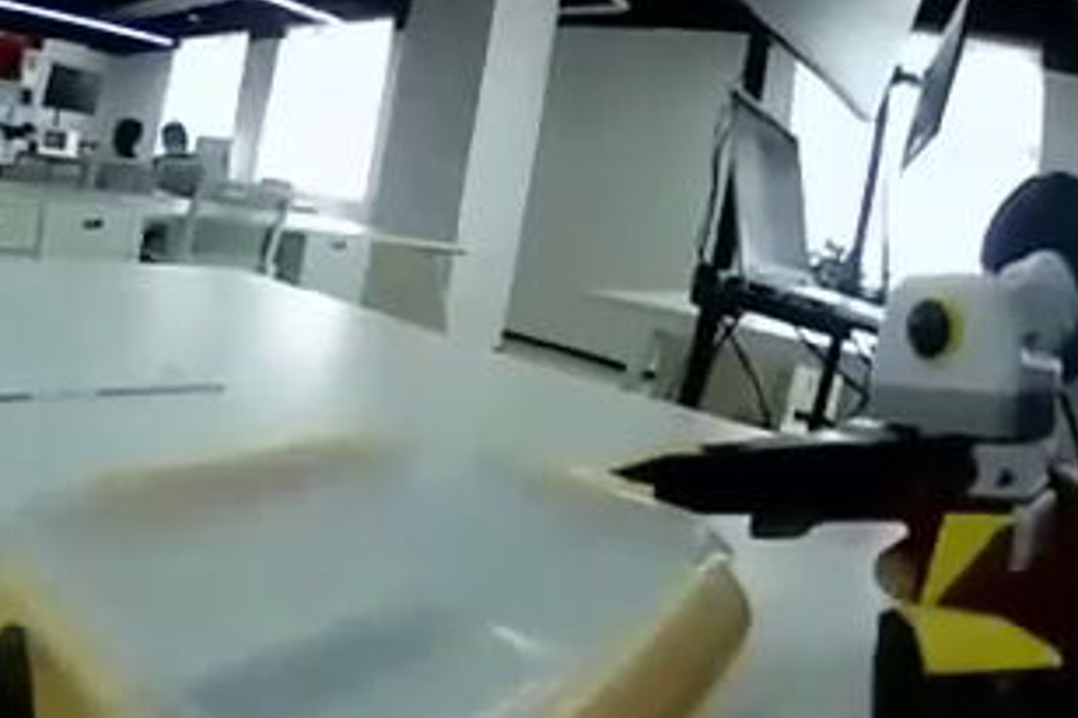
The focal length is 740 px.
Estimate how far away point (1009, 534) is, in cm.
15.3
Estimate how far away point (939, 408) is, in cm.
24.2
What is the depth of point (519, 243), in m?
5.51
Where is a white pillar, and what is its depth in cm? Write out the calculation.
Position in the image: (481, 26)
Endpoints: (386, 135), (535, 158)
Size in pixels = sqrt((535 - 386)^2 + (158 - 135)^2) = 151 px
Physical size: about 103.0 cm
Depth = focal length * physical size / size in pixels = 740 * 103.0 / 151 = 504.8 cm
